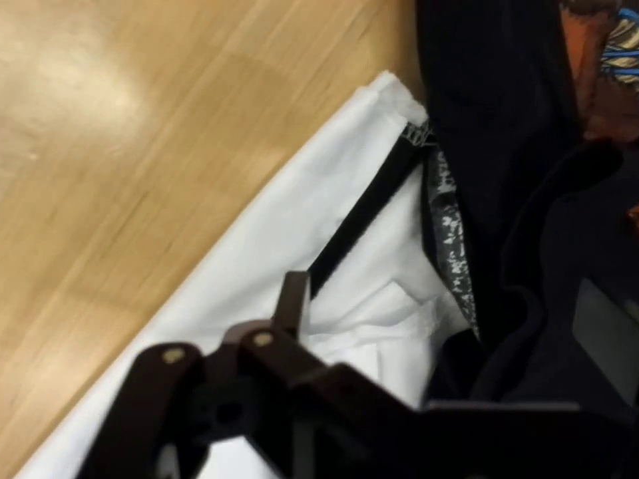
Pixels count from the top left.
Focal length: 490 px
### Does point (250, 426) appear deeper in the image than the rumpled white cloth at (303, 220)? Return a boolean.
False

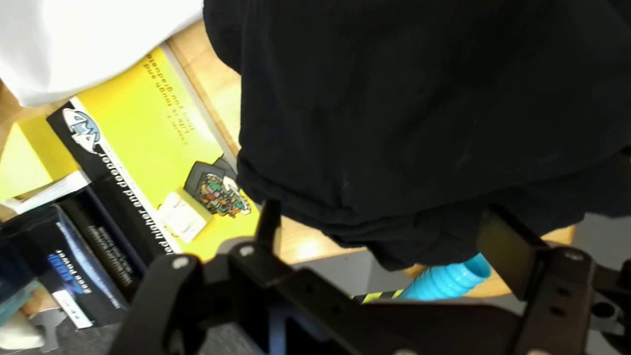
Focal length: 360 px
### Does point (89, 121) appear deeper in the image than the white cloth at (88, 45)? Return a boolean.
True

